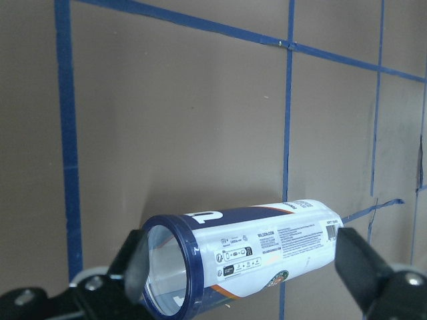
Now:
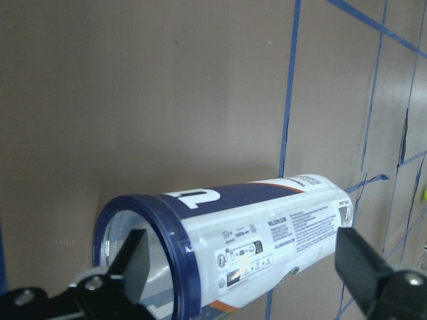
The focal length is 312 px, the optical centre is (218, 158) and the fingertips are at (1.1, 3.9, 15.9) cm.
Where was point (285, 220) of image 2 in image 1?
[273, 233]
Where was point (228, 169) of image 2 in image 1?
[235, 194]
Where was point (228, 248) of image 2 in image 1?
[224, 250]
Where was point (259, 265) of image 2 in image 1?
[250, 264]
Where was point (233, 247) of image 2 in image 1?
[228, 249]
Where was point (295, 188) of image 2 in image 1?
[286, 210]
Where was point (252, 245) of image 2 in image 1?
[243, 249]
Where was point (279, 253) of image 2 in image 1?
[267, 257]
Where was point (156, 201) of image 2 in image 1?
[177, 218]
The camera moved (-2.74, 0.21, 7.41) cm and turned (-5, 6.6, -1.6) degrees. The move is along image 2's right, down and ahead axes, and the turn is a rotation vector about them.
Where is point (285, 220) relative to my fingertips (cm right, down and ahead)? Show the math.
Match in image 1: (273, 233)
Lens distortion: small
Corrected for the turn = (273, 233) rotated by (5, -6.6, 1.6) degrees = (234, 205)
Disparity in x = 234 - 285 = -51 px
Pixels from centre = 234 - 218 = 16 px
Depth = (focal length * move right - pixels from centre * move ahead) / disparity = (312 * (-2.74) - 16 * 7.41) / (-51) = (-854.88 - 118.56) / (-51) = -973.44 / (-51) = 19.1 cm
Right of the camera = (x - centre x) * depth / focal length = (285 - 218) * 19.1 / 312 = 4.1 cm
Down from the camera = (y - centre y) * depth / focal length = (220 - 158) * 19.1 / 312 = 3.8 cm
From the fingertips = (right, down, depth) - fingertips = (4.1, 3.8, 19.1) - (1.1, 3.9, 15.9) = (3.0, -0.1, 3.2) cm
Between the fingers? no
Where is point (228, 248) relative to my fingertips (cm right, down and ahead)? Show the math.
Match in image 1: (224, 250)
Lens distortion: small
Corrected for the turn = (224, 250) rotated by (5, -6.6, 1.6) degrees = (186, 221)
Disparity in x = 186 - 228 = -42 px
Pixels from centre = 186 - 218 = -32 px
Depth = (focal length * move right - pixels from centre * move ahead) / disparity = (312 * (-2.74) - (-32) * 7.41) / (-42) = (-854.88 - (-237.12)) / (-42) = -617.76 / (-42) = 14.7 cm
Right of the camera = (x - centre x) * depth / focal length = (228 - 218) * 14.7 / 312 = 0.5 cm
Down from the camera = (y - centre y) * depth / focal length = (248 - 158) * 14.7 / 312 = 4.2 cm
From the fingertips = (right, down, depth) - fingertips = (0.5, 4.2, 14.7) - (1.1, 3.9, 15.9) = (-0.6, 0.3, -1.2) cm
Between the fingers? yes
